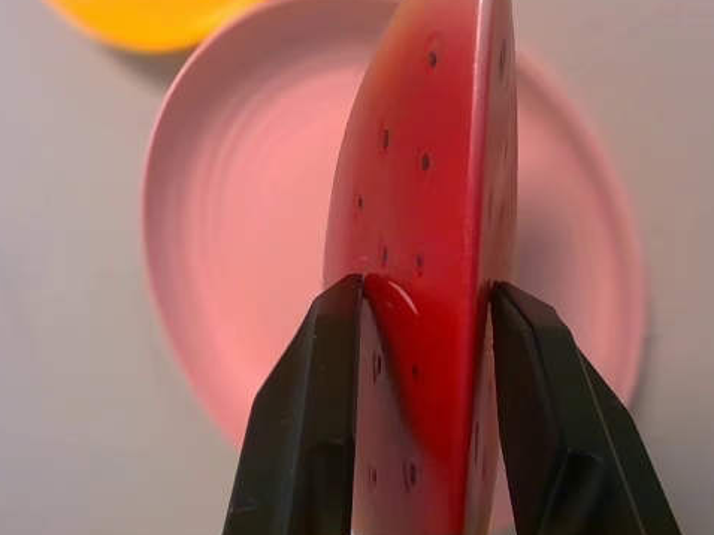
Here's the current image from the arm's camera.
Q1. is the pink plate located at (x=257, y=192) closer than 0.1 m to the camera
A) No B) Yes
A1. A

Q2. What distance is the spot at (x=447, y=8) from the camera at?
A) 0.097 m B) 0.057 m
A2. A

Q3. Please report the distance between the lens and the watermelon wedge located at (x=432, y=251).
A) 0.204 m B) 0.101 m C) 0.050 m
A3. B

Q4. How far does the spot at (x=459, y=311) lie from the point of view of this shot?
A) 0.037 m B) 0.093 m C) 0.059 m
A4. B

